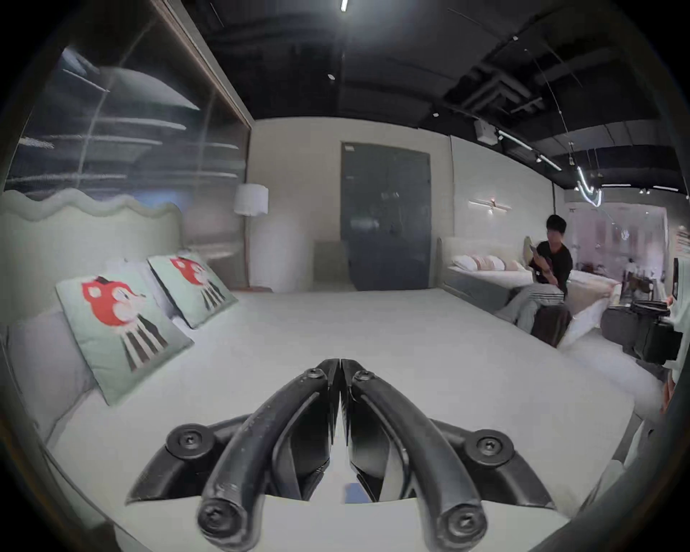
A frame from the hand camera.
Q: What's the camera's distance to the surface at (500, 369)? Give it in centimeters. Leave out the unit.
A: 47.4
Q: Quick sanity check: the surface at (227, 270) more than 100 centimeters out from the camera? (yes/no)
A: Yes
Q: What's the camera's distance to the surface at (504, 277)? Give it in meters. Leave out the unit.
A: 2.042
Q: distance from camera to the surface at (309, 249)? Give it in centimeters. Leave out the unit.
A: 283.6
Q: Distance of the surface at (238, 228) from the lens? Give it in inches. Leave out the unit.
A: 96.3
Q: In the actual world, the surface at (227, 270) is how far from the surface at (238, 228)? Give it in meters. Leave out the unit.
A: 0.641
